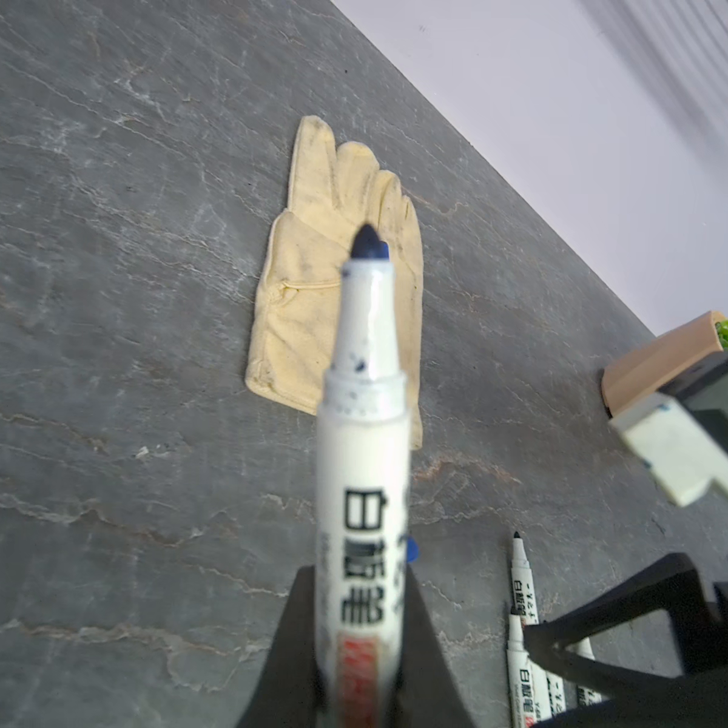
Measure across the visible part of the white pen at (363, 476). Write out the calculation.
Actual size: about 1.2 cm
Edge pixels: (317, 475), (409, 477)
Size in the image = sqrt((409 - 317)^2 + (477 - 475)^2) = 92 px
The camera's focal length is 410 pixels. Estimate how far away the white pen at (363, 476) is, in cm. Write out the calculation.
Depth = focal length * actual size / size in the image = 410 * 1.2 / 92 = 5.3 cm
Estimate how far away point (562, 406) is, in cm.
43.0
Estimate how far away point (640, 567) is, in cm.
40.2
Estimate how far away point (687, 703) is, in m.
0.12
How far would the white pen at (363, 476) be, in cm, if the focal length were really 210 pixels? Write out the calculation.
Depth = focal length * actual size / size in the image = 210 * 1.2 / 92 = 2.7 cm
